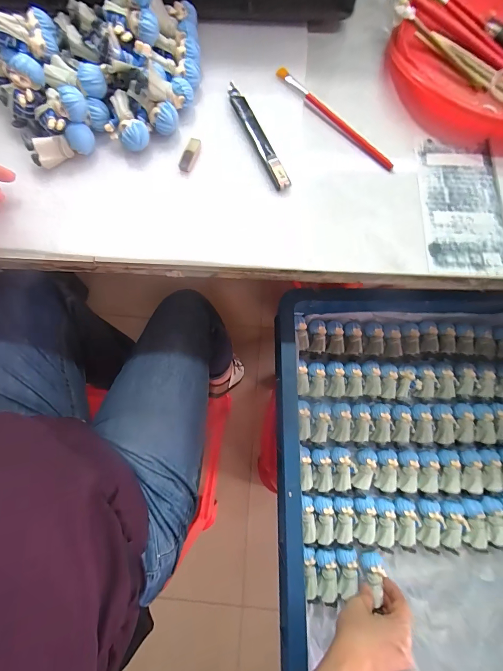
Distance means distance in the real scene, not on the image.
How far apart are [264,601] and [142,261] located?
3.451 ft

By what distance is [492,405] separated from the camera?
19.98 inches

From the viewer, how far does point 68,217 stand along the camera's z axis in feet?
0.93

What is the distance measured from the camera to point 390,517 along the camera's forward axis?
0.45 metres

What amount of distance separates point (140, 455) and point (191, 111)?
41.1 cm

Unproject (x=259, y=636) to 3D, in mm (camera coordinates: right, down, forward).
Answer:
(17, 784, 854)

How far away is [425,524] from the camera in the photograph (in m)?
0.46

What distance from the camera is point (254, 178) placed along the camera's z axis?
30.2cm

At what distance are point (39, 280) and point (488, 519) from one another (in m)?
0.77

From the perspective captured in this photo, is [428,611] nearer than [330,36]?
No

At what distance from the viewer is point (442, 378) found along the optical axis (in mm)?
497

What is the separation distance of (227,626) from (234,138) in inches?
44.83

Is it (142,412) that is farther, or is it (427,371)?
(427,371)

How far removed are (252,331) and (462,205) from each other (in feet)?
2.57

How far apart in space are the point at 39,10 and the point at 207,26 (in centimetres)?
17.6

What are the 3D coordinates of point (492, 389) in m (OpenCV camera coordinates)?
(0.364, 0.080, 0.495)

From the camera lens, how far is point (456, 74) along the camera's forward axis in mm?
344

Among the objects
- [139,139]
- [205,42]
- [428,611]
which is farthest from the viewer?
[428,611]

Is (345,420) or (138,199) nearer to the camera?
(138,199)

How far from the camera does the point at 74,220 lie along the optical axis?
0.28 m

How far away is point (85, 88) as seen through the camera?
0.27m

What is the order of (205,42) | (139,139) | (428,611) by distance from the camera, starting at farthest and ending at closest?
1. (428,611)
2. (205,42)
3. (139,139)

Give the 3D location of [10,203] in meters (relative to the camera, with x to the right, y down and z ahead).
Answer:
(-0.235, -0.128, 0.280)
